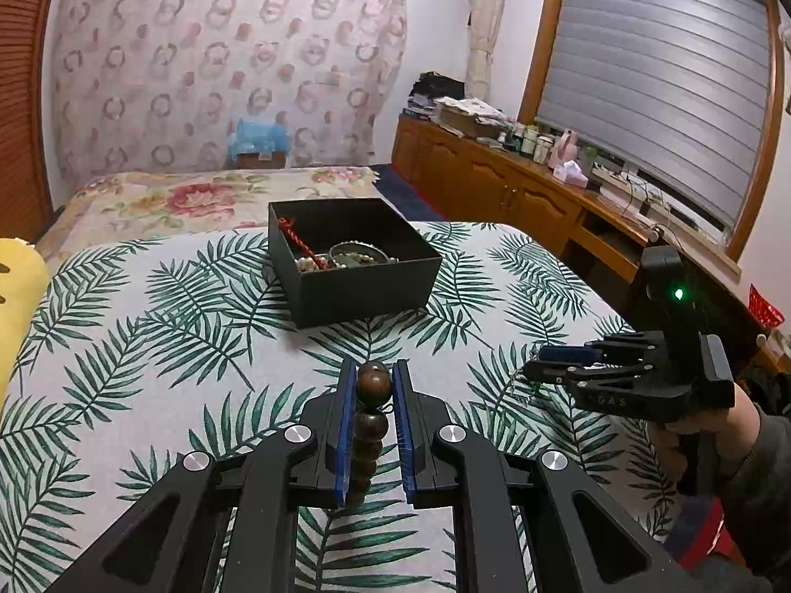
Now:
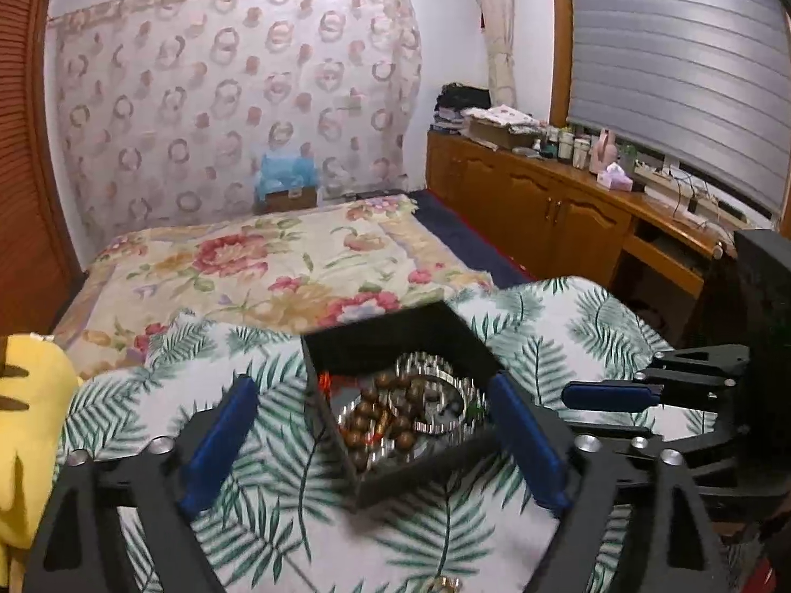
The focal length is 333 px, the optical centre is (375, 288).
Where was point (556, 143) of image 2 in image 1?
[521, 138]
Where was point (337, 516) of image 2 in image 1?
[278, 334]
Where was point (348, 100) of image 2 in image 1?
[328, 75]
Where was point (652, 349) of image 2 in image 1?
[567, 282]
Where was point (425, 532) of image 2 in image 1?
[349, 352]
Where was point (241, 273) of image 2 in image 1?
[209, 215]
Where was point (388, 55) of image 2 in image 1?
[373, 39]
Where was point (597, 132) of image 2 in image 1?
[560, 133]
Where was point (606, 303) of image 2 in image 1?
[529, 245]
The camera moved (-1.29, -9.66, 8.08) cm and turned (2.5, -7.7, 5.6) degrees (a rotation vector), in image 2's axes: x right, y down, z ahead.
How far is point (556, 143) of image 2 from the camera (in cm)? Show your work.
Match in image 1: (521, 138)
Lens distortion: too large to triangulate
Depth by eye ~ 152.4 cm
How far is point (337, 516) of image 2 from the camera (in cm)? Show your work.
Match in image 1: (278, 334)
Lens distortion: too large to triangulate
Depth by eye ~ 18.0 cm
